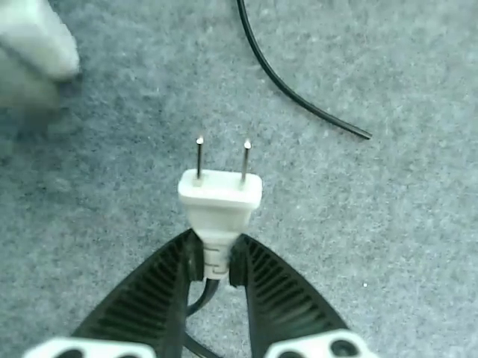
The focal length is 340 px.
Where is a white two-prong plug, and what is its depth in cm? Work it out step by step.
Location: (219, 201)
Edge pixels: (178, 188), (249, 218)
Size in the image = sqrt((249 - 178)^2 + (218 - 188)^2) = 77 px
True size ≈ 2.4 cm
Distance from the camera = focal length * true size / size in the image = 340 * 2.4 / 77 = 10.6 cm
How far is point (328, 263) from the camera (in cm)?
18.3
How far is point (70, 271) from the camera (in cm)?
17.4
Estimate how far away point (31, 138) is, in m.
0.168
